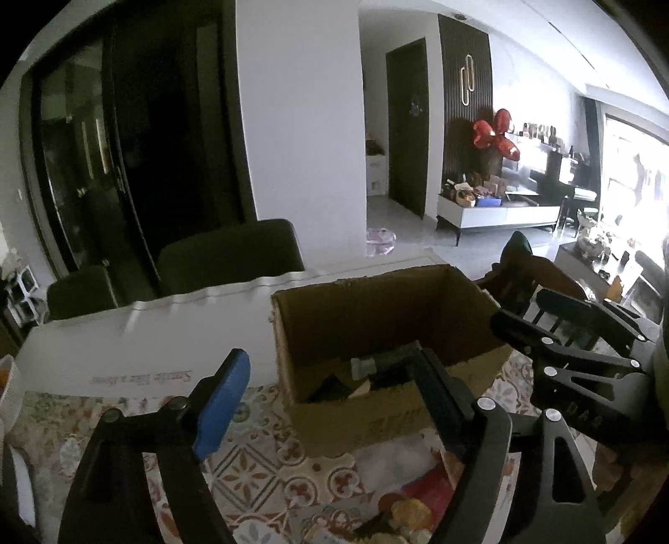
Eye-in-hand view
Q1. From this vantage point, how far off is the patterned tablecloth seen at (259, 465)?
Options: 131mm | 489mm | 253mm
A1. 253mm

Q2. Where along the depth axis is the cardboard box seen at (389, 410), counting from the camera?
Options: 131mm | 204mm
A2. 204mm

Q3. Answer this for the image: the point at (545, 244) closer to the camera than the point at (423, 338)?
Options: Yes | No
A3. No

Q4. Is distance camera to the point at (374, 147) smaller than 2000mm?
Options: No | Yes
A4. No

